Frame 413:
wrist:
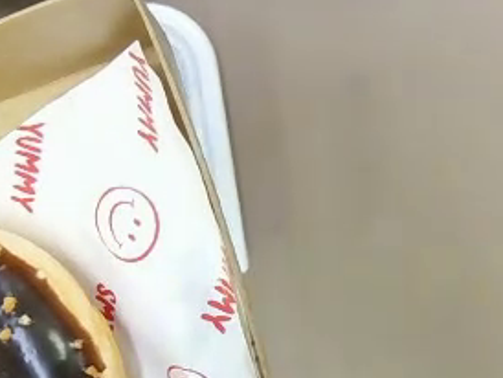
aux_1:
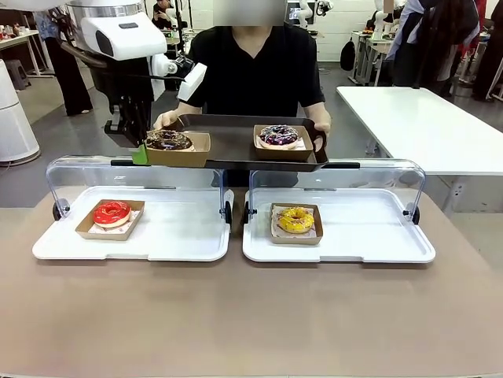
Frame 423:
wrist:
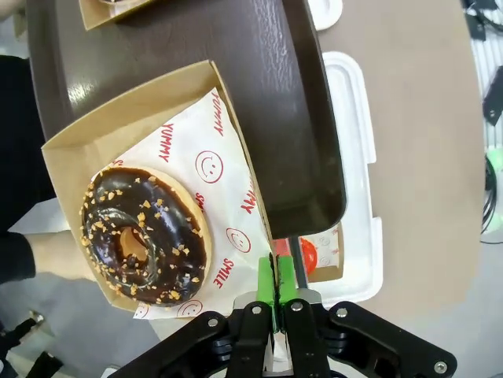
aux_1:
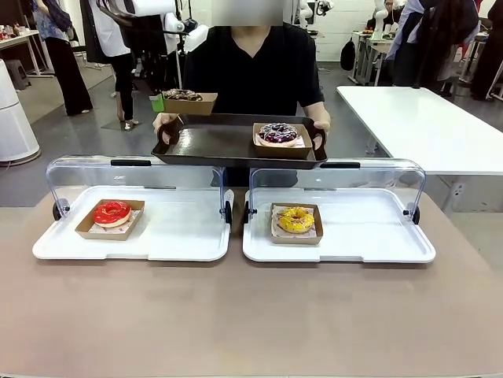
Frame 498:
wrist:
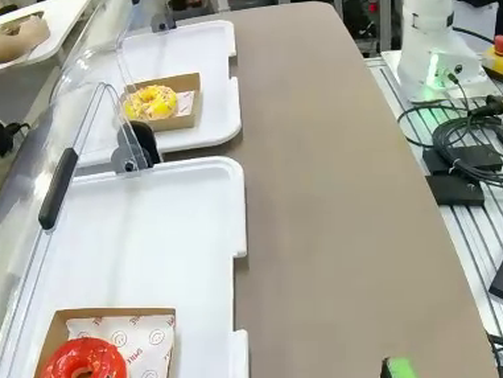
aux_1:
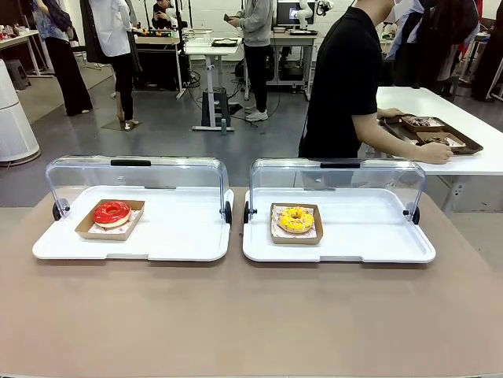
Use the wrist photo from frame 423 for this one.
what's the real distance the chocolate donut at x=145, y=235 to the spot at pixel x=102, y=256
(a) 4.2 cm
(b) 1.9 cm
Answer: a
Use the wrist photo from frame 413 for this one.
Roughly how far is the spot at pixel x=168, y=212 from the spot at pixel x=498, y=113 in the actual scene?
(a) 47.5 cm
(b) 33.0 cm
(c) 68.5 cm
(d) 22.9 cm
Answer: b
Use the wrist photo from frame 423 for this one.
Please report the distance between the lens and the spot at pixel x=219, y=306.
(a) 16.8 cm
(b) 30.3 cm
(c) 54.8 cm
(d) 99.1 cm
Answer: a
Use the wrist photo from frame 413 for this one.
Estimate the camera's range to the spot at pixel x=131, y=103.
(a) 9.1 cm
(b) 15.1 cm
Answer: b
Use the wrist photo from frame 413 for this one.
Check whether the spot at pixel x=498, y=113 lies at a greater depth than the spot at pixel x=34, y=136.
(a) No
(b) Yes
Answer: b
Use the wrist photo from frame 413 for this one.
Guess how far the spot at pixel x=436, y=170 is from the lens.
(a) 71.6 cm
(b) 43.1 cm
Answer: b
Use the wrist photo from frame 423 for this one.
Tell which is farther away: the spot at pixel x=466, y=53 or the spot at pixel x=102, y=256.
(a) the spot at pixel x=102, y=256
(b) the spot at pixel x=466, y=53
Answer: b
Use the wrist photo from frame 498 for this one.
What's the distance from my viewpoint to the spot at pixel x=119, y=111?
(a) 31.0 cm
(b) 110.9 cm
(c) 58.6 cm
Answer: c
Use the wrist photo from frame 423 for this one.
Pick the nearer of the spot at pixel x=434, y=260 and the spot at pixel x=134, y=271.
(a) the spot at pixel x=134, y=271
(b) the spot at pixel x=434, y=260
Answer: a
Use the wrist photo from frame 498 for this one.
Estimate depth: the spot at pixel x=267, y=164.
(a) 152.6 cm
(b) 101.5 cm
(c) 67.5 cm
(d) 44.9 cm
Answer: c
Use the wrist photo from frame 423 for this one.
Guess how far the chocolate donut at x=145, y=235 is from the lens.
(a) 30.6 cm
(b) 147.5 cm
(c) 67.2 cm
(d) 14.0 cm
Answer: d
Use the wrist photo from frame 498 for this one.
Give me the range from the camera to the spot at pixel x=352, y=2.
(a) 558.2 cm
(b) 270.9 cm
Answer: b
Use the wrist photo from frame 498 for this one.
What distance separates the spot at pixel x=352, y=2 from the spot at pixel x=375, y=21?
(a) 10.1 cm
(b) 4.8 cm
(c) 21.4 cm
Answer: c
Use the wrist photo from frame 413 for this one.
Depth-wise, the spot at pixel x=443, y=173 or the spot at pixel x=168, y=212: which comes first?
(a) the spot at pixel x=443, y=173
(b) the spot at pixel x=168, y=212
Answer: b
